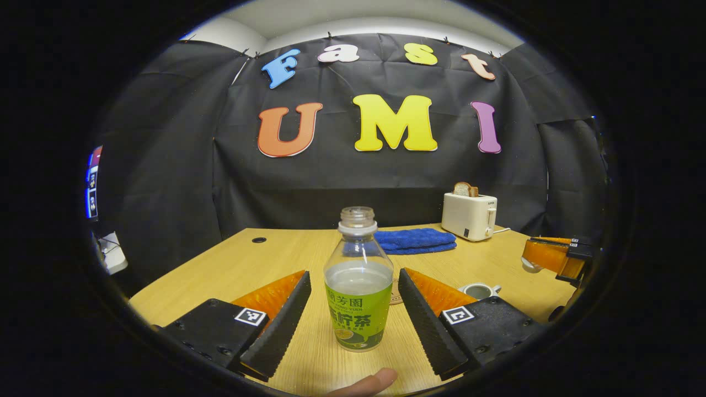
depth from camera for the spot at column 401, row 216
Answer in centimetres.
67.9 cm.
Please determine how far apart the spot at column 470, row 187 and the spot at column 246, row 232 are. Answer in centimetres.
86.0 cm.
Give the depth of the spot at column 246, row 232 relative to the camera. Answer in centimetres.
60.2 cm.
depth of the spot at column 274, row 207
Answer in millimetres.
682 mm.
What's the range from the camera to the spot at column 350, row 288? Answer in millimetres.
112 mm.
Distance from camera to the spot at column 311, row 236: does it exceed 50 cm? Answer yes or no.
Yes.
